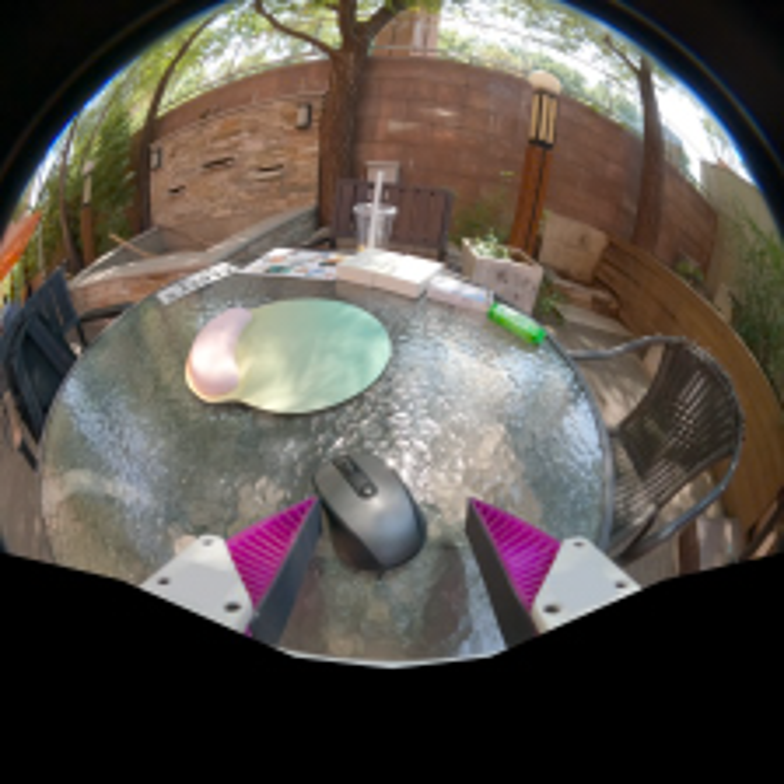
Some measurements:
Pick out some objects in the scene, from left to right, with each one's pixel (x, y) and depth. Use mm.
green mouse pad: [309, 355], 331 mm
clear plastic cup: [362, 215], 536 mm
gray computer mouse: [372, 516], 175 mm
white box: [404, 274], 474 mm
brown wooden chair: [421, 225], 1124 mm
green bottle: [498, 313], 427 mm
white planter box: [519, 281], 1584 mm

